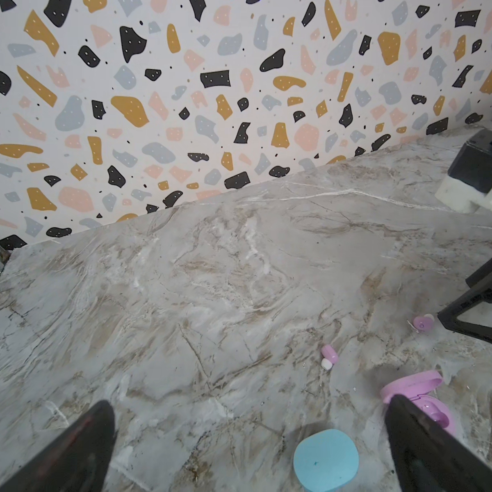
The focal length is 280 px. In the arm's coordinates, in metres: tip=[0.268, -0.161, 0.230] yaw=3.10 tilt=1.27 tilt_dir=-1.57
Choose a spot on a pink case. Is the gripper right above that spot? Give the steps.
Pink case: at (416, 385)
Spot straight below the gripper: below the image
Error right in the image ≈ 0.144 m
Error up in the image ≈ 0.080 m
Image right, in the arm's axes = (cos(yaw), sin(yaw)) = (cos(3.10), sin(3.10)) = (-0.999, 0.042)
Image up, in the arm's axes = (-sin(yaw), cos(yaw)) = (-0.042, -0.999)
Move = error right × image right + error up × image up = 0.144 × (-0.999, 0.042) + 0.080 × (-0.042, -0.999) = (-0.147, -0.074) m
Goal = tip + move = (0.268, -0.161) + (-0.147, -0.074) = (0.121, -0.235) m
Length of the move = √((-0.147)² + (-0.074)²) = 0.165 m
Lined up (within 0.02 m)? 0.165 ≥ 0.02, so no
